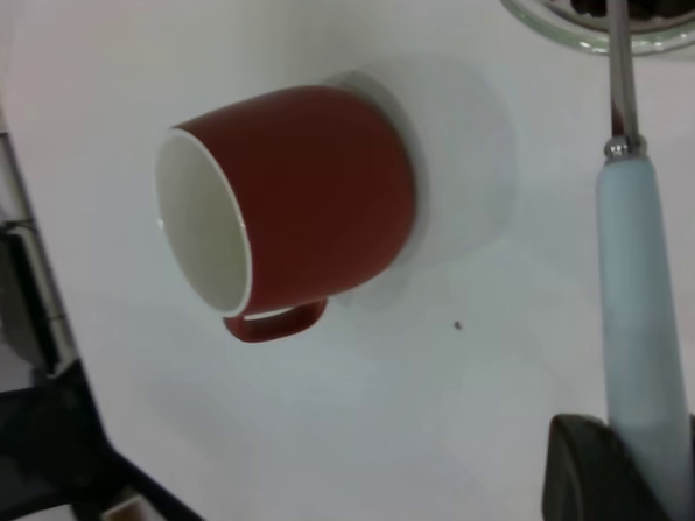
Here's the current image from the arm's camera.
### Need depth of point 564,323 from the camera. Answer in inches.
10.6 in

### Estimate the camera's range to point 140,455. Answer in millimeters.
812 mm

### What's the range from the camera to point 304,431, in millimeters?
468 mm

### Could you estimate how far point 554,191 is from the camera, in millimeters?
256 mm

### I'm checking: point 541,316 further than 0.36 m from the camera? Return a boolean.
False

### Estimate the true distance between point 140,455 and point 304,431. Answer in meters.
0.417 m

